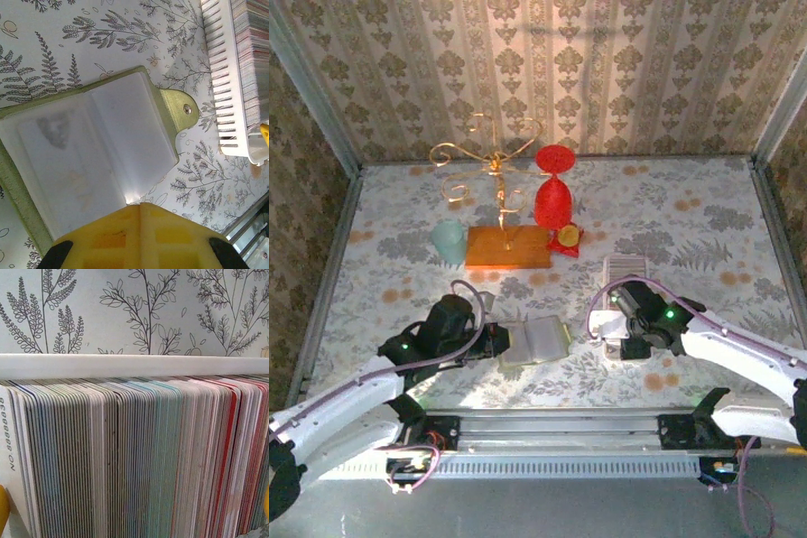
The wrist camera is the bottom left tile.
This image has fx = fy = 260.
Getting the TCP in line with the white slotted rack at column 118, row 364 takes 0.7cm left and 4.0cm up.
Along where the gripper points, the separation between its tips and the white slotted rack at column 118, row 364 is 2.8cm.
For the TCP to aim directly at the credit cards at column 151, row 463, the required in-plane correction is 0.6cm right and 0.9cm up.
To be level with the credit cards at column 151, row 463, the gripper must still advance 0.7cm.
